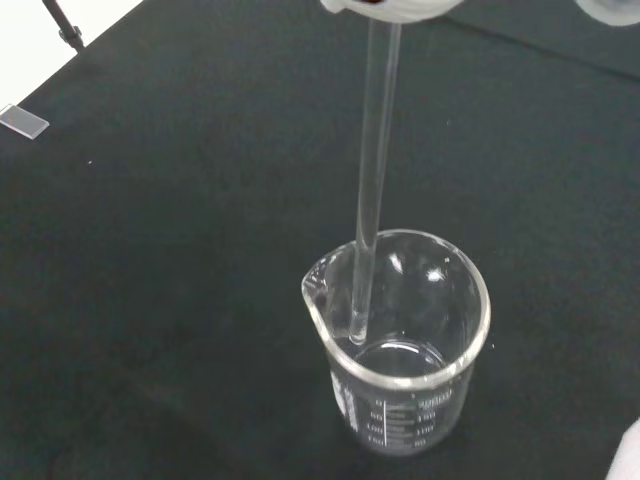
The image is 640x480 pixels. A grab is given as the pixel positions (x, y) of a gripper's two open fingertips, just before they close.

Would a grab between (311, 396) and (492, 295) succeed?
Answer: Yes

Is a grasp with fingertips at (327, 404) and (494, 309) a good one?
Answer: Yes

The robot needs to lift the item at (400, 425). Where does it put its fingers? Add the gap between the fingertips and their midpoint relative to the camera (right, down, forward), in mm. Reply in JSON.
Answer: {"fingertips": [[287, 328], [501, 338]], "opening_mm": 90, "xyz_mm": [29, 39, 259]}

